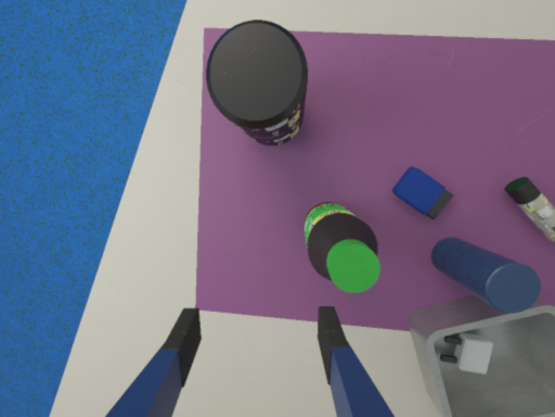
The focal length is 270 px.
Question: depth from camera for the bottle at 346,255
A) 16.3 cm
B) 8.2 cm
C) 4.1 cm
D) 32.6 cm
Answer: A

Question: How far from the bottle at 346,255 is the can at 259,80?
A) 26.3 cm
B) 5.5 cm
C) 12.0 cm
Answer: C

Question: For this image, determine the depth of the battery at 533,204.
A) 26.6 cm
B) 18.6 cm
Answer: A

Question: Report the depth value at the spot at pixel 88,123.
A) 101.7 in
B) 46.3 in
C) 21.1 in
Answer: B

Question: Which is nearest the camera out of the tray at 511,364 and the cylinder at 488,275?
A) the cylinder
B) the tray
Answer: A

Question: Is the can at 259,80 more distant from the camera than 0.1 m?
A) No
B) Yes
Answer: B

